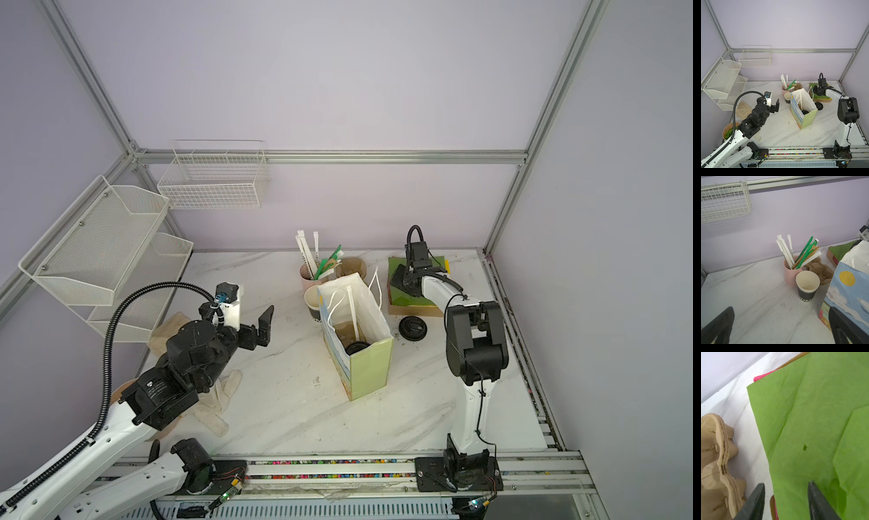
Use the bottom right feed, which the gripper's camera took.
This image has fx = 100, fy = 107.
Operator: What planar nudge makes the fingers point straight at the crumpled lime-green paper napkin at pixel x=847, y=419? Tell me briefly.
Robot: Translate 6 cm to the right and 5 cm up.
Operator: By how much should the gripper move forward to bring its tips level with the crumpled lime-green paper napkin at pixel x=847, y=419? Tell me briefly.
Robot: About 4 cm.
